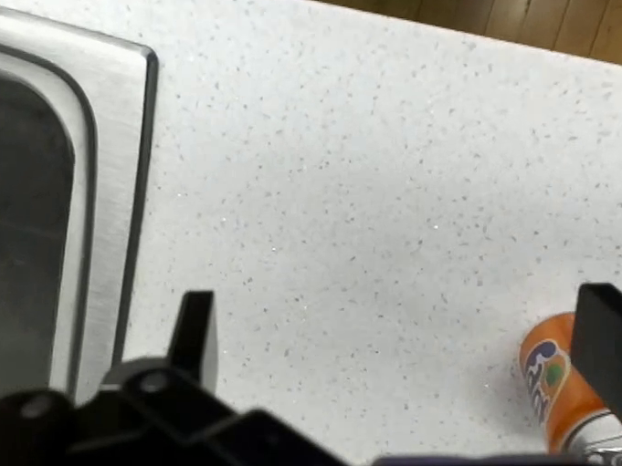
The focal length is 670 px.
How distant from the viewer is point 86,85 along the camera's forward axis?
391mm

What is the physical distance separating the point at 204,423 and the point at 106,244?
33.9cm

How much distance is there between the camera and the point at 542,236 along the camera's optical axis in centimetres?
38.3

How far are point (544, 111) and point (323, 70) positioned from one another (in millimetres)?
120

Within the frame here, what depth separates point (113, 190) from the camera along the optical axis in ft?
1.336

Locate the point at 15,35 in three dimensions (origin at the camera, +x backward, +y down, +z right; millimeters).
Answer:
(-389, -118, -175)

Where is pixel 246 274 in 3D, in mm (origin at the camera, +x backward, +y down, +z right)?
(-414, 26, -41)

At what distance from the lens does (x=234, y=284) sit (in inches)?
16.42

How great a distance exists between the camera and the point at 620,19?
1.183 m

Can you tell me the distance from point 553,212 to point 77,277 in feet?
0.960

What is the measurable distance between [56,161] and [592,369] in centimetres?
48.2

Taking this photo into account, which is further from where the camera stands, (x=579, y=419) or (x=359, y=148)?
(x=359, y=148)

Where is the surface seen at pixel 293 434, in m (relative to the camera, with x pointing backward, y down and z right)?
(-0.095, 0.029, -0.003)

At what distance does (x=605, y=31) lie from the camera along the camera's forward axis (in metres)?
1.190

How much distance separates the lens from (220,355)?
431 mm

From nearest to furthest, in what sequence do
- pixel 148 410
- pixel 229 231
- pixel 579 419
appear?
pixel 148 410, pixel 579 419, pixel 229 231

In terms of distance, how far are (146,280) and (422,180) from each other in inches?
7.23

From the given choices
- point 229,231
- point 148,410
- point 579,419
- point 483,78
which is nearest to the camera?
point 148,410

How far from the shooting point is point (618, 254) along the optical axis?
1.248 feet

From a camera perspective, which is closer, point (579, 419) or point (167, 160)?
point (579, 419)

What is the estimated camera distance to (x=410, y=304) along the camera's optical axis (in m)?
0.405

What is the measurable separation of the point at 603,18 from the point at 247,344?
102.7cm

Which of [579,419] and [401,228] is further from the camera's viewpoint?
[401,228]
